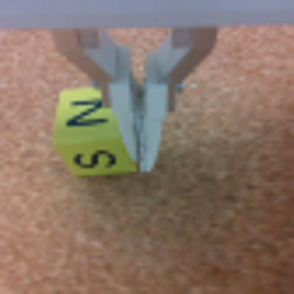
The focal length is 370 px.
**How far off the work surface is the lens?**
Approx. 0.168 meters

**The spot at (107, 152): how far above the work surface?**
Approx. 0.022 meters

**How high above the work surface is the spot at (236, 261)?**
Approx. 0.000 meters

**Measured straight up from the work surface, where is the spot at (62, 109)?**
Approx. 0.036 meters

